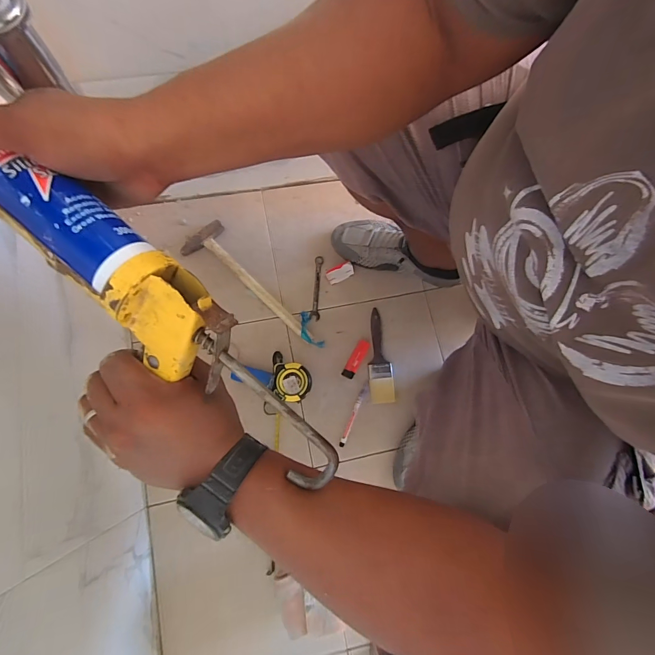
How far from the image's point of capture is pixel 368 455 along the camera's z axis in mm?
712

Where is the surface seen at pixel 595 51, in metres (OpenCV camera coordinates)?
(0.131, -0.134, 0.179)

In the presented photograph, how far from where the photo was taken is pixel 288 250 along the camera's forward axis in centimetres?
78.4

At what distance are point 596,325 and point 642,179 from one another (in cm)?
8.8

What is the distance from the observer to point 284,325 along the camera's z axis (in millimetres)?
744

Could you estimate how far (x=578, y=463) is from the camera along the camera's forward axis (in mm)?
301

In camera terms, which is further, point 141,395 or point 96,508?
point 96,508

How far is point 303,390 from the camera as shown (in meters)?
0.68

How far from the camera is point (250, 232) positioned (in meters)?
0.78

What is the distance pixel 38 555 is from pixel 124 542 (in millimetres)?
189

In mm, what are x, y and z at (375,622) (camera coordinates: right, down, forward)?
(29, 175, 217)

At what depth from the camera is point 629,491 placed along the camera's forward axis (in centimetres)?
30.0

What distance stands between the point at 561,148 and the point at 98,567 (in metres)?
0.66

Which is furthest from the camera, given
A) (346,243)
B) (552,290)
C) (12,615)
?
(346,243)

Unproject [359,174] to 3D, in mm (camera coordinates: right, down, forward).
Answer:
(40, -194, 464)

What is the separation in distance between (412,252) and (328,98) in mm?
465

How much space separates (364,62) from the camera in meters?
0.25

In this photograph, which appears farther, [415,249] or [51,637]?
[415,249]

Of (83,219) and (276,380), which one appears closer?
(83,219)

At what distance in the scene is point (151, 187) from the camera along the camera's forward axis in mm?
271

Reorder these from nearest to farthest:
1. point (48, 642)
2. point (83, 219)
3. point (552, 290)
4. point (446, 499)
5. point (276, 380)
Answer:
point (83, 219) → point (552, 290) → point (446, 499) → point (48, 642) → point (276, 380)

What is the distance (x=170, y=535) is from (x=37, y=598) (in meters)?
0.28

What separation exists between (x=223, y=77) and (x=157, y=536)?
697 mm
